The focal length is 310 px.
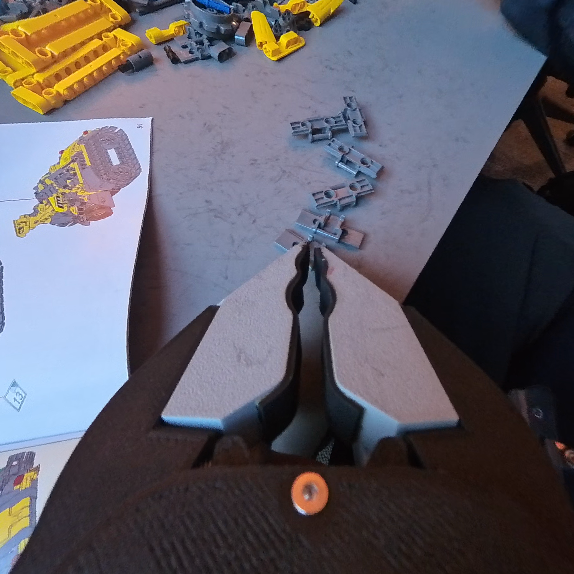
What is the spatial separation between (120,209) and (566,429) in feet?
0.893

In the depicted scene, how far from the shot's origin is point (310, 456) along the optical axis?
0.130m

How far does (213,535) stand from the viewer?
48 mm

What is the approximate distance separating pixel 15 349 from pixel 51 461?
4.5 cm

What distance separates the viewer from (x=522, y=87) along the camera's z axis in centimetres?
22.9

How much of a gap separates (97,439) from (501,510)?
74 mm

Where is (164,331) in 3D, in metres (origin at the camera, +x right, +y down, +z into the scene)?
(-0.055, 0.020, 0.148)

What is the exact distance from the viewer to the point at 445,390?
0.068 metres

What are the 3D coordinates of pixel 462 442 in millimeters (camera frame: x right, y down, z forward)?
(35, 31, 59)

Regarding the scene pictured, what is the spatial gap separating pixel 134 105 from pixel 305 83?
0.388ft

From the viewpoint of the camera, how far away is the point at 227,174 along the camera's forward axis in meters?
0.187

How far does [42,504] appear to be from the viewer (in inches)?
4.47

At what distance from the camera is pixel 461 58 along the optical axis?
0.241 m

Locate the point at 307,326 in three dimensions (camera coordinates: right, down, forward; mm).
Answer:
(11, 19, 150)

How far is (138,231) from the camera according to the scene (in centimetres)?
16.3

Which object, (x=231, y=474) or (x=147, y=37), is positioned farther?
(x=147, y=37)

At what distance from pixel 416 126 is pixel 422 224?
3.33 inches

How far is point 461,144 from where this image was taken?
0.201 m

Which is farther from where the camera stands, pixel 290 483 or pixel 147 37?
pixel 147 37

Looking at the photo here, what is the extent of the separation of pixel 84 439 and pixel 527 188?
36.6cm
